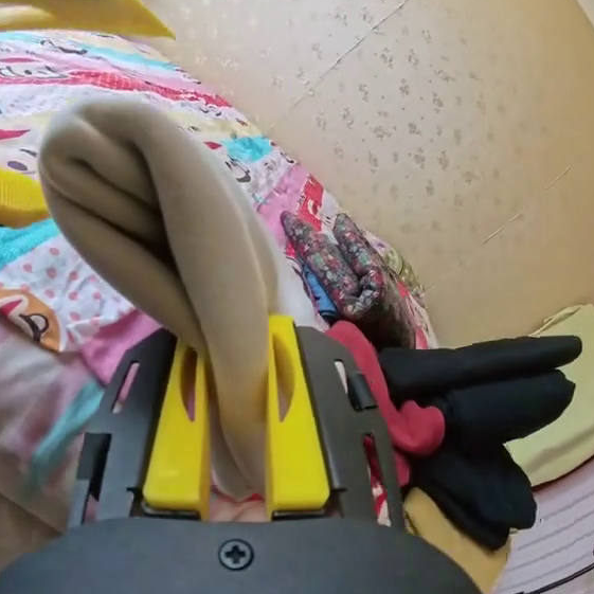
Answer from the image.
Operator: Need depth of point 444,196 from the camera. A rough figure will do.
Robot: 1.52 meters
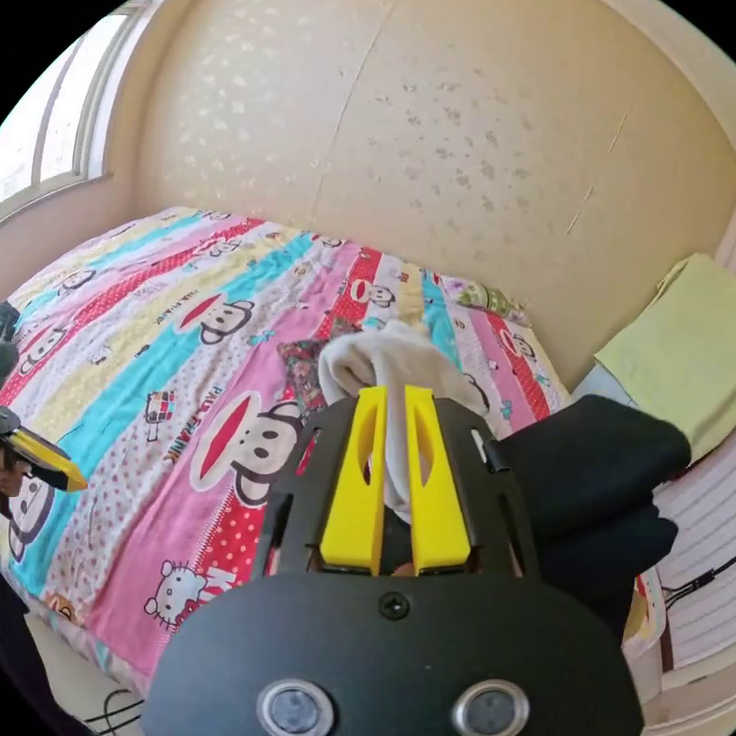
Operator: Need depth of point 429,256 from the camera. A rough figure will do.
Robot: 1.31 meters
